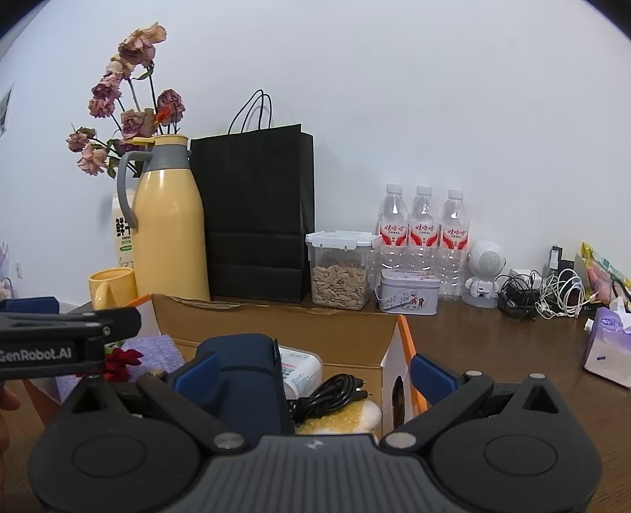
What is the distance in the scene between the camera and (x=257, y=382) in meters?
0.18

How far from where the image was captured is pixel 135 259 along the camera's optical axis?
43.7 cm

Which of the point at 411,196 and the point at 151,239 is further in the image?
the point at 411,196

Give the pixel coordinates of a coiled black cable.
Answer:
(331, 395)

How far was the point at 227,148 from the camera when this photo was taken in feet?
1.67

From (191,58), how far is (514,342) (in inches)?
37.64

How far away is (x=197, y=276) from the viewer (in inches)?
18.90

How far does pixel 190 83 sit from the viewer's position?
0.57m

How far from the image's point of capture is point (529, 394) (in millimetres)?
67

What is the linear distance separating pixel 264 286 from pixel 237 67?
53.1 centimetres

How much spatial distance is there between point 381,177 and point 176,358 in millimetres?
504

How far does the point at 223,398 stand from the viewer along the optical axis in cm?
16.1

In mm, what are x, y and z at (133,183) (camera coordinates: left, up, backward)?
(520, 288, -682)

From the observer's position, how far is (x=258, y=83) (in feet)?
1.80

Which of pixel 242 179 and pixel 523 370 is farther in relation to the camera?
pixel 242 179

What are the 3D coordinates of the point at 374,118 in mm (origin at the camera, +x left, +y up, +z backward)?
(-120, 346, -532)

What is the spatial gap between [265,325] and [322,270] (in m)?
0.20

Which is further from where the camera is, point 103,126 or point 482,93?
point 103,126
